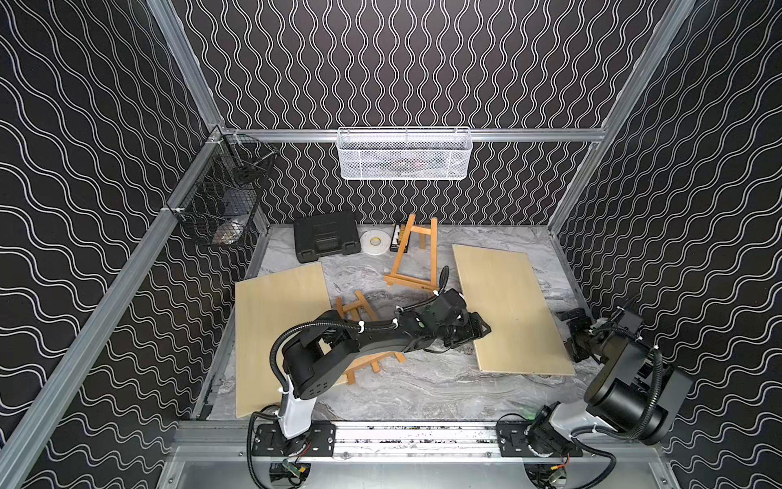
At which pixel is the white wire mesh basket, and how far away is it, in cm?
(420, 153), 104.1 cm
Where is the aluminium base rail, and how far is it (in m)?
(459, 454), 0.752 m
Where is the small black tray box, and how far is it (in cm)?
(394, 240), 116.1 cm
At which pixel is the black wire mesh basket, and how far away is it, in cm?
(217, 203), 95.8 cm
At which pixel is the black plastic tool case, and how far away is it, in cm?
(317, 236), 113.4 cm
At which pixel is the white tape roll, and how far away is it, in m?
(373, 242), 1.169 m
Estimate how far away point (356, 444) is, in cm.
76.4
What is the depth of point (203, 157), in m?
0.850
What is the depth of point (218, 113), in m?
0.904
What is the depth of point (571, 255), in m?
1.151
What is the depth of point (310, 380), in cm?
48.0
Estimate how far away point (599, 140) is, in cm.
95.2
